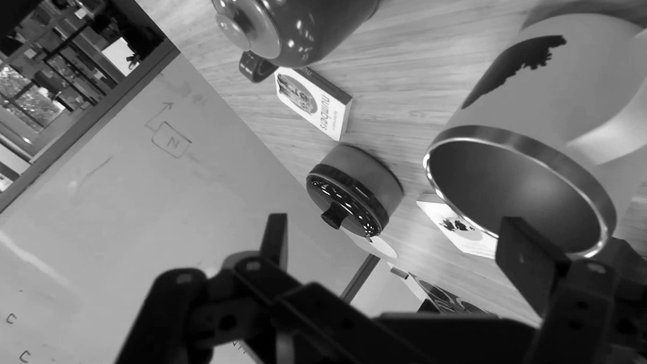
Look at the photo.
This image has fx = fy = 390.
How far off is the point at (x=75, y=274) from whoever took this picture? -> Approximately 43.0 in
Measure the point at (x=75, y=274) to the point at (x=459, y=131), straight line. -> Approximately 48.0 in
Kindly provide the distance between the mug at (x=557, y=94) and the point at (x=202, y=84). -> Approximately 46.5 in
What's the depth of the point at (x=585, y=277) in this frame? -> Approximately 4.4 in
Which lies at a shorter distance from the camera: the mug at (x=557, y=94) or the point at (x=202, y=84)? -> The mug at (x=557, y=94)
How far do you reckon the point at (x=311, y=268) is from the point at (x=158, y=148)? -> Approximately 26.3 in
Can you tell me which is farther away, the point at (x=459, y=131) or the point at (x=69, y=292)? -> The point at (x=69, y=292)
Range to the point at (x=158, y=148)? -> Approximately 46.0 in
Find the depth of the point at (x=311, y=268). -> Approximately 56.1 in
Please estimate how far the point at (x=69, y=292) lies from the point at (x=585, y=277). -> Approximately 50.7 in
